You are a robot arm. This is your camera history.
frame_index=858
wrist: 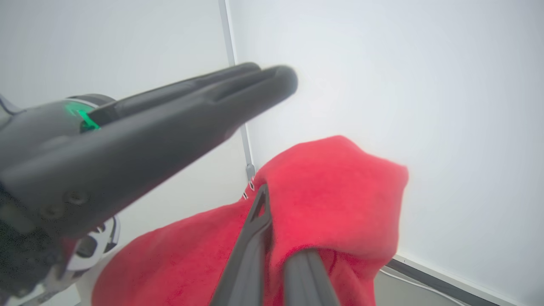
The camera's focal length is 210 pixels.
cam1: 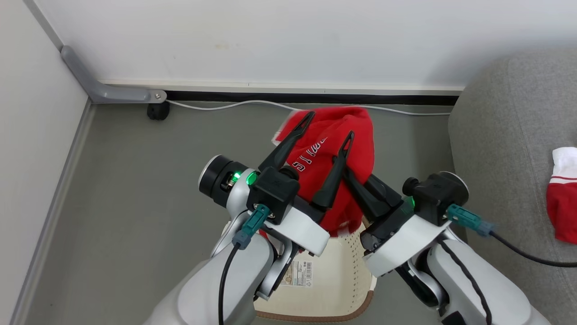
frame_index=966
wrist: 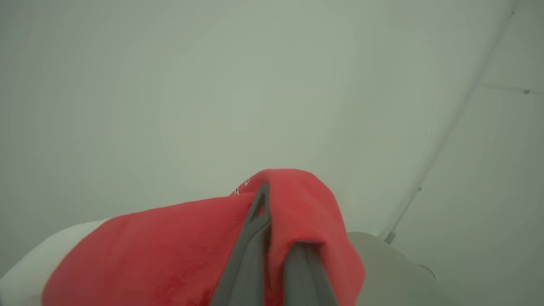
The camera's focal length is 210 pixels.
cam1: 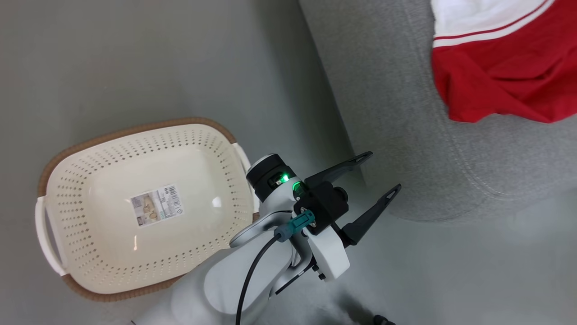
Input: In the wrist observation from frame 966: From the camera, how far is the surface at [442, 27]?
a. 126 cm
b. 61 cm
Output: b.
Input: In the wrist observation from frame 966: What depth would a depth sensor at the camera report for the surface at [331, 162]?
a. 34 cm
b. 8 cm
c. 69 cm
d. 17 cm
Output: c.
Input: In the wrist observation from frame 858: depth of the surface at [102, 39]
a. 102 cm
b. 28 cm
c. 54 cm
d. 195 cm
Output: c.
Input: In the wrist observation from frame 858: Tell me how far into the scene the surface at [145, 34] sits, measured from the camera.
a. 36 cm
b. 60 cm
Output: b.
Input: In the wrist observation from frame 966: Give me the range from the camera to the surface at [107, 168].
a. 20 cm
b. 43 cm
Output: b.
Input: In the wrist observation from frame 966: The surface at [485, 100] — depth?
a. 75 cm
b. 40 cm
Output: a.
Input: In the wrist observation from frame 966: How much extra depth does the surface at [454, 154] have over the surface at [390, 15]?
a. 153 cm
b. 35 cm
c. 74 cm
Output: b.
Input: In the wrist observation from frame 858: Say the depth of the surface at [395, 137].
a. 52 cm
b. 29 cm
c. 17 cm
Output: a.
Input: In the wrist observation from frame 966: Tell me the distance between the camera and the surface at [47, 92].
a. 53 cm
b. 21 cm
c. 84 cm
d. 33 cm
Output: d.
